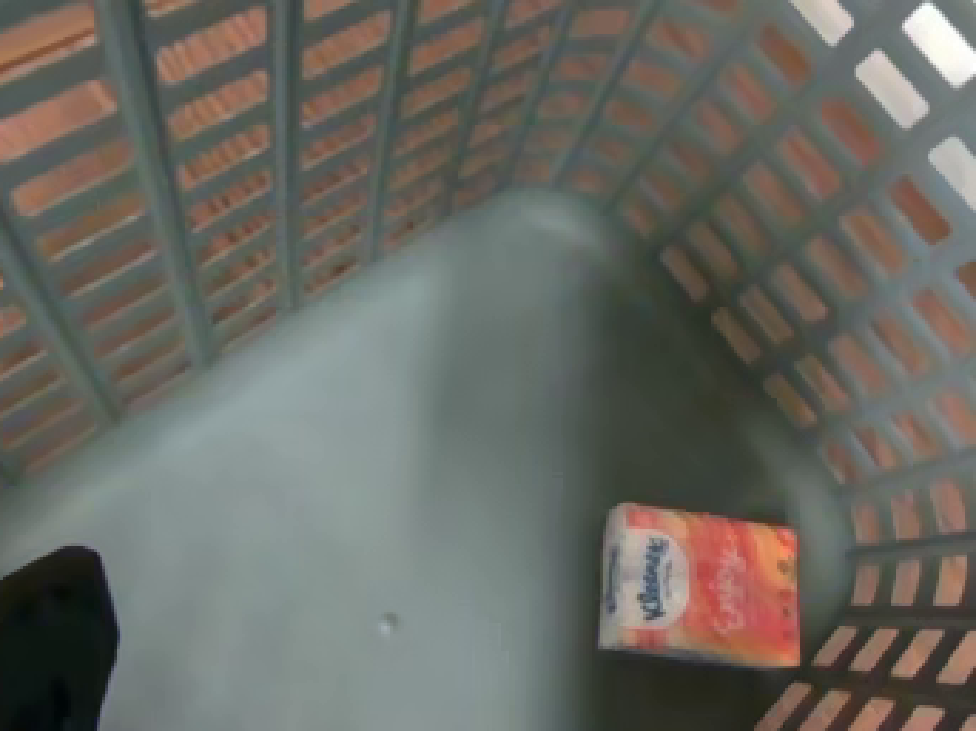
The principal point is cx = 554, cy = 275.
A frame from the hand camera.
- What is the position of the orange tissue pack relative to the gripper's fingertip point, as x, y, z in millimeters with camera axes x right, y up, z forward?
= [54, -83, 246]
